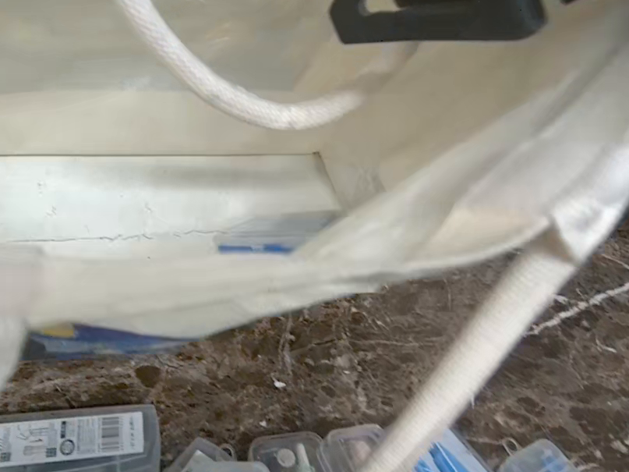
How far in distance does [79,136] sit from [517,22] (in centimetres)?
30.5

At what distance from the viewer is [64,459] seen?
24.6 cm

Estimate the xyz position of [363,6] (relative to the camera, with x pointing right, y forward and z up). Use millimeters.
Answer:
(17, 212, 81)

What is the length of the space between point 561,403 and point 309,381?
0.180 metres

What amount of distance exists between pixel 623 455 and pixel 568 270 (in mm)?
288

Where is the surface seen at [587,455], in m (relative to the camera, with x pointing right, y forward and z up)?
(0.175, 0.356, -0.135)

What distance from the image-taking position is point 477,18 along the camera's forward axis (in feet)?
0.584

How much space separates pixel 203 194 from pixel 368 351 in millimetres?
173

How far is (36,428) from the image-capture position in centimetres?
25.5

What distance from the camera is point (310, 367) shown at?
0.354m

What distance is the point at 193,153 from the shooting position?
0.421m

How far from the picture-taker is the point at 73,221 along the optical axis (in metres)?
0.371

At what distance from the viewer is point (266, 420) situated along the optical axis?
0.315m

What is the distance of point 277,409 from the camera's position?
32.3 centimetres

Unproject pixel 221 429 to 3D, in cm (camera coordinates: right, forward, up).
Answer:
(-5.7, 30.3, -11.0)

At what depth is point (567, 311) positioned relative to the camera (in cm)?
46.4
